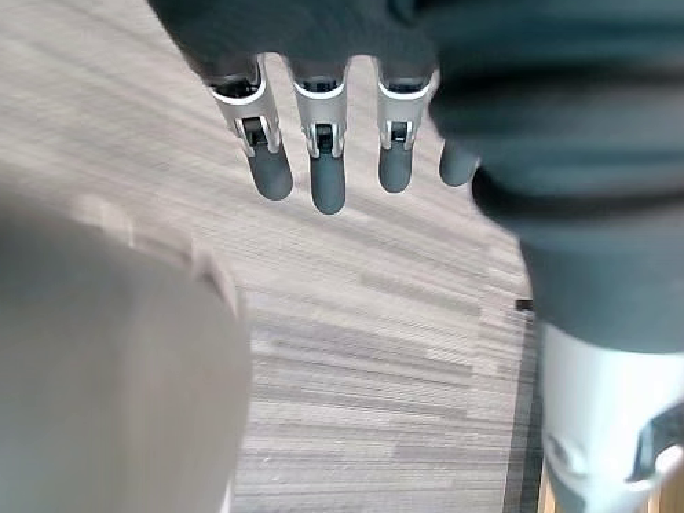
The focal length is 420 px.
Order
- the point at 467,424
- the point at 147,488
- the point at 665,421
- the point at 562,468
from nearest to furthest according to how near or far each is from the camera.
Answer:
the point at 665,421
the point at 562,468
the point at 147,488
the point at 467,424

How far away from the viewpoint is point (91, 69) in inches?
18.68

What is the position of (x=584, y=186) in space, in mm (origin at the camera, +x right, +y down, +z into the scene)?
(31, -9, 51)

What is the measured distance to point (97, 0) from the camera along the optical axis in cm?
48.0

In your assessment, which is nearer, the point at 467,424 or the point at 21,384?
the point at 21,384

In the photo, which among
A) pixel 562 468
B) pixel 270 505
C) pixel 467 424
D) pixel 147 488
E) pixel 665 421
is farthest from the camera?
pixel 467 424

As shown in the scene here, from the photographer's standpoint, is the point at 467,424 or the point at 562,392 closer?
the point at 562,392

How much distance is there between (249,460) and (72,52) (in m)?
0.53

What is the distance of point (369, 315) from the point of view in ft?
2.16

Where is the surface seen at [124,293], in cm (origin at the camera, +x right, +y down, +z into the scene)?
(-6.9, 1.2, 13.4)

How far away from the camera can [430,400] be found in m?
0.72

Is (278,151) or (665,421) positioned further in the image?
(278,151)

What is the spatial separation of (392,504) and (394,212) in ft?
1.58

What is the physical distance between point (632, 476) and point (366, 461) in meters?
0.64

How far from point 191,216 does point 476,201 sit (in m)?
0.50

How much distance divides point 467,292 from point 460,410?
21.9cm

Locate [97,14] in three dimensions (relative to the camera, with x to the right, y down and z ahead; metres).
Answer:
(-0.277, -0.275, 0.480)

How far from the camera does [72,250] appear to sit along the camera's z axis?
0.12 meters

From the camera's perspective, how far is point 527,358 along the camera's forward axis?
0.85 m

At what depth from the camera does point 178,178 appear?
1.694ft

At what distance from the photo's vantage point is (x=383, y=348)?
26.39 inches

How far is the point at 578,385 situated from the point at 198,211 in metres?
0.52

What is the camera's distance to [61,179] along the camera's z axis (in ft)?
1.49
